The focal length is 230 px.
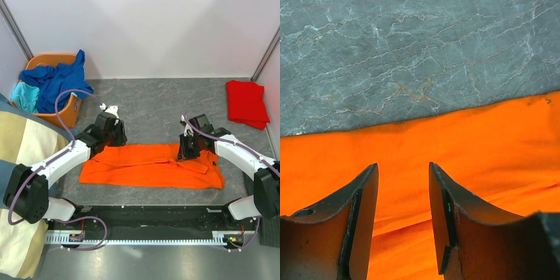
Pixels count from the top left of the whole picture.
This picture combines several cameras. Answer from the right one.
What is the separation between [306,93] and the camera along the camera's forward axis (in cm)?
21.2

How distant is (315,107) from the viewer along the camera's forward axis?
0.708 ft

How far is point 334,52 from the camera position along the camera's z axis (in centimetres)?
21.6

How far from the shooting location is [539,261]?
34mm

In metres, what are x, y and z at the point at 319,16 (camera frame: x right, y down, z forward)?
(-0.095, -0.117, 0.209)

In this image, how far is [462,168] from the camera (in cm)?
26.7

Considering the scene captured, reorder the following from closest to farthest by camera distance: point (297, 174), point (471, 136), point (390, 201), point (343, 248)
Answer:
point (343, 248)
point (297, 174)
point (390, 201)
point (471, 136)

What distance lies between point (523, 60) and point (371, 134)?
0.675 feet

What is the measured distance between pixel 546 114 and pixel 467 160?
11.5cm

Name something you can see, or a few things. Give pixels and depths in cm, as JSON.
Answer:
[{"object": "orange t-shirt", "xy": [478, 134], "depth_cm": 26.7}]

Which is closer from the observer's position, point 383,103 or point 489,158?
point 383,103

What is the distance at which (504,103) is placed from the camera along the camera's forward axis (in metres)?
0.27

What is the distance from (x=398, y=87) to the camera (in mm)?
240

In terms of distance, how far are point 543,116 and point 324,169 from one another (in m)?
0.26

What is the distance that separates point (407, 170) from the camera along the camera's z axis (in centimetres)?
24.6

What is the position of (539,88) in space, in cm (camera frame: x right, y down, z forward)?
(15.0, -6.5, 29.6)

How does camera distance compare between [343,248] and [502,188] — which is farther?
[502,188]

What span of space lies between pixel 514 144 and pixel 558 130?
6.3 cm
